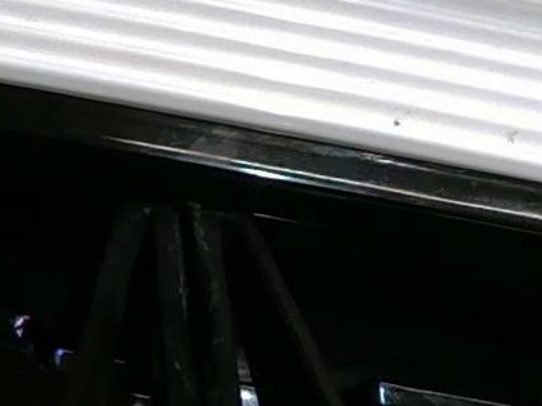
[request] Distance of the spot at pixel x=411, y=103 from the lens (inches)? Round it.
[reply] Roughly 5 inches from the viewpoint.
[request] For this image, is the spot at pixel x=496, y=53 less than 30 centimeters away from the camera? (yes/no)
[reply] Yes
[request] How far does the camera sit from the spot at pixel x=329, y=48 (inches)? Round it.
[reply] Roughly 5 inches.
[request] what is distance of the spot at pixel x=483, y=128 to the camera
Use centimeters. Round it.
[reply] Depth: 12 centimeters.
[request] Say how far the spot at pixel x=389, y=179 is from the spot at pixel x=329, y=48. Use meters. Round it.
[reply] The distance is about 0.02 meters.
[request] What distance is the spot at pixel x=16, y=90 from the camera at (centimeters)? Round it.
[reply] It's about 11 centimeters away.
